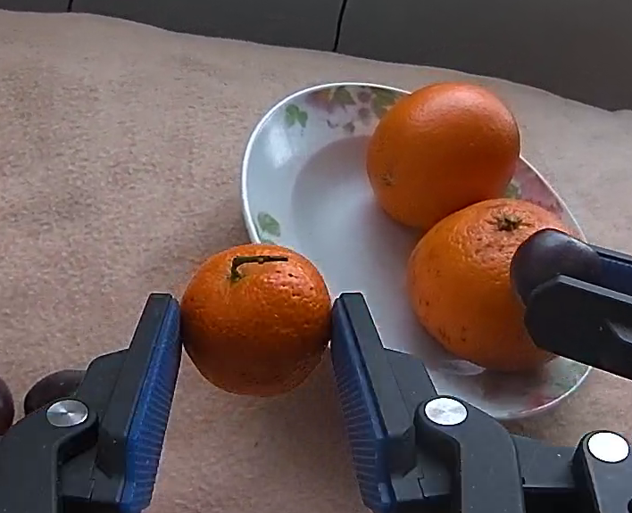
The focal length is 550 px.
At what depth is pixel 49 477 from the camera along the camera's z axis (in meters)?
0.066

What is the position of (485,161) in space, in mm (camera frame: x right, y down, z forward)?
(73, -39, 226)

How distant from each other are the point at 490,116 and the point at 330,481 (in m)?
0.162

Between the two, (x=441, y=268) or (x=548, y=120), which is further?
(x=548, y=120)

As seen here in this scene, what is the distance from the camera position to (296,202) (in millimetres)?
227

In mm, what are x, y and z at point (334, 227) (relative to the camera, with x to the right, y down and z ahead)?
(8, -12, 239)

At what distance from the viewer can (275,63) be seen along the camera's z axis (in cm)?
31.2

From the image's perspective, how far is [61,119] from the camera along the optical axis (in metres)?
0.222

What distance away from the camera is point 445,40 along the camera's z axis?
534 mm

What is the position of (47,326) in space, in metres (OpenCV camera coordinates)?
(-0.090, 0.026, 0.170)

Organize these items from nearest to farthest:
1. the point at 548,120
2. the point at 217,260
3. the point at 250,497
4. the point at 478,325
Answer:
the point at 217,260
the point at 250,497
the point at 478,325
the point at 548,120

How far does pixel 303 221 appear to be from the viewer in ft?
0.738

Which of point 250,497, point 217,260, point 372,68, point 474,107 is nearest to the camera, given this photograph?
point 217,260

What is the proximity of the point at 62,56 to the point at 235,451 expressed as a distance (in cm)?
20.8

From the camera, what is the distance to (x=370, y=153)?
0.241 m

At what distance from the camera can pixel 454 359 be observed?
0.206 meters

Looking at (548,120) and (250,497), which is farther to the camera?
(548,120)

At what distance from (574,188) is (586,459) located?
1.066 ft

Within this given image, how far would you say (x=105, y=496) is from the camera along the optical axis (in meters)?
0.070

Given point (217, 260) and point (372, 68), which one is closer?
point (217, 260)

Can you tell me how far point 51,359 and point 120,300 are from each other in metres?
0.034

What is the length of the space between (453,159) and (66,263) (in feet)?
0.518

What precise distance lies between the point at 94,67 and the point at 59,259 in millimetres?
116
